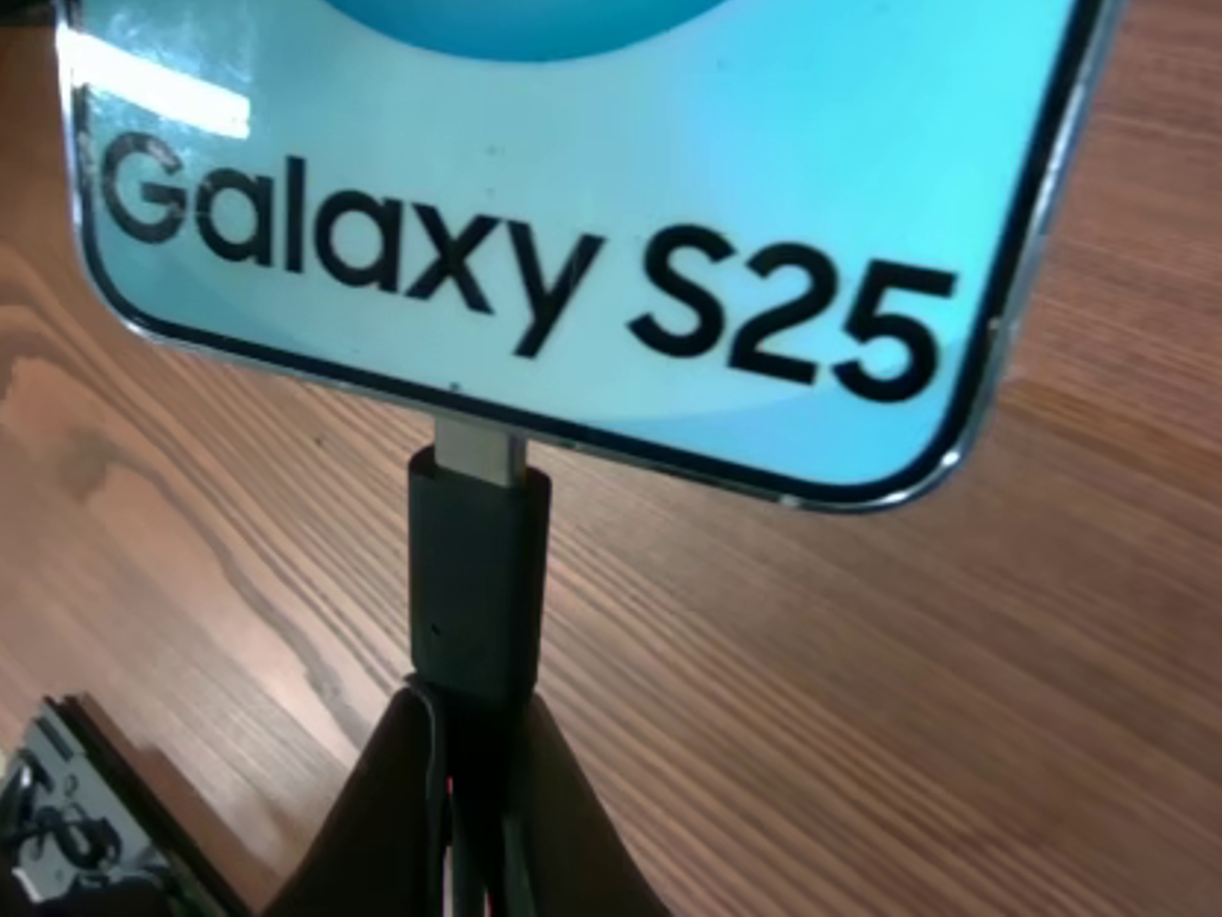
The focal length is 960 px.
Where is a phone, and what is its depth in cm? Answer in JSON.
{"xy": [577, 139], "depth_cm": 6.2}
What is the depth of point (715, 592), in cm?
36.6
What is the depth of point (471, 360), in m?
0.070
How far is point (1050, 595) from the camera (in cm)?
31.2
